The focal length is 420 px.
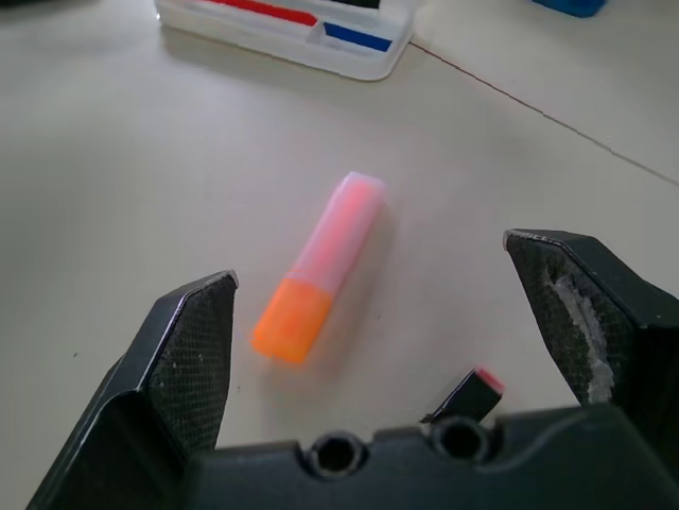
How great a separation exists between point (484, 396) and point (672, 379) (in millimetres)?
111

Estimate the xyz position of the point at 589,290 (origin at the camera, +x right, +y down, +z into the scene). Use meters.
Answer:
(0.042, 0.006, 0.068)

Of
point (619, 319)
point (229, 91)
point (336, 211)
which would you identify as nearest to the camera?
point (619, 319)

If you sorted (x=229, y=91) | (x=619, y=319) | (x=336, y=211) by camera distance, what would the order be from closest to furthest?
(x=619, y=319)
(x=336, y=211)
(x=229, y=91)

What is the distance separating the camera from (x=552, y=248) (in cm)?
7.9

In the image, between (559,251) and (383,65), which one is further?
(383,65)

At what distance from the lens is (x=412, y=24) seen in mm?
338

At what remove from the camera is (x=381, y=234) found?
0.716ft

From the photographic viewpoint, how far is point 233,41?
30.8cm

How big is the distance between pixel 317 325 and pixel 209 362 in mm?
100

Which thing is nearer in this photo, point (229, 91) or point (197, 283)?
point (197, 283)

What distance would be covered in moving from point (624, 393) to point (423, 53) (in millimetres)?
317

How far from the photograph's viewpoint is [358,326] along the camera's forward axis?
0.186 metres

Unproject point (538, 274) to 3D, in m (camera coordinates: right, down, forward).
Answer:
(0.042, 0.004, 0.086)

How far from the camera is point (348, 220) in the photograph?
0.704 ft

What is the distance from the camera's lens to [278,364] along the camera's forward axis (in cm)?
17.3

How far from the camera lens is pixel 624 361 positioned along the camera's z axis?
0.199 feet

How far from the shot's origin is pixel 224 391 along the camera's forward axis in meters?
0.088

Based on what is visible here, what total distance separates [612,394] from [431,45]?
1.082ft

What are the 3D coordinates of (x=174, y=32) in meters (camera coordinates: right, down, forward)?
(-0.121, -0.168, 0.312)

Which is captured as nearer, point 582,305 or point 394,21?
point 582,305

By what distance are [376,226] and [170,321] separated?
160mm
